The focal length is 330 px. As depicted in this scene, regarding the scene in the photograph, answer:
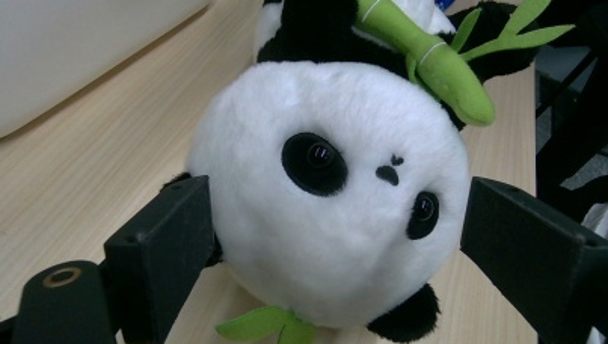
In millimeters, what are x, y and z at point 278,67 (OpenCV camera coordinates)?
(-11, -46, 144)

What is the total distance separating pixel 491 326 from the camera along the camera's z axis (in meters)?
0.198

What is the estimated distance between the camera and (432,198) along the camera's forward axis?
0.123m

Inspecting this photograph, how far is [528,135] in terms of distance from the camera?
0.285 meters

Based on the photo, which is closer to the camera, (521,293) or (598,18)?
(521,293)

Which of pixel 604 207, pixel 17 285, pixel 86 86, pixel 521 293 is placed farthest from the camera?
pixel 604 207

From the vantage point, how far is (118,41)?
244 millimetres

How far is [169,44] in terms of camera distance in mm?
286

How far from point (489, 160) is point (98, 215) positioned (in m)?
0.288

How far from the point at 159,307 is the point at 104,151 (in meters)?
0.198

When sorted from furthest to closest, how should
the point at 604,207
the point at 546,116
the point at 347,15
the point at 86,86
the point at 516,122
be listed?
the point at 546,116, the point at 604,207, the point at 516,122, the point at 86,86, the point at 347,15

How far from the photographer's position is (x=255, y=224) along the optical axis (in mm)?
123

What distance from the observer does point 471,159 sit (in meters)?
0.263

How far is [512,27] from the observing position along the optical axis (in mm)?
142

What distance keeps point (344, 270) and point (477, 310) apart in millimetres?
135

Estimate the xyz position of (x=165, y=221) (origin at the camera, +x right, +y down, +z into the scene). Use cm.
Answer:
(-3.0, 1.0, 7.0)

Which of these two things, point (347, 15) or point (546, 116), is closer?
point (347, 15)

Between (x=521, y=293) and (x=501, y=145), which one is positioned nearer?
(x=521, y=293)

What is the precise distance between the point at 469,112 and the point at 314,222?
0.265 ft

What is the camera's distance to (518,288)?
0.071 metres

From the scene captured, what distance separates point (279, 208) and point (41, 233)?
16.7 centimetres

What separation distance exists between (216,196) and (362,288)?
0.065 m

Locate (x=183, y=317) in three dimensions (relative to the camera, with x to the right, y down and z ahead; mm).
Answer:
(-67, 81, 182)
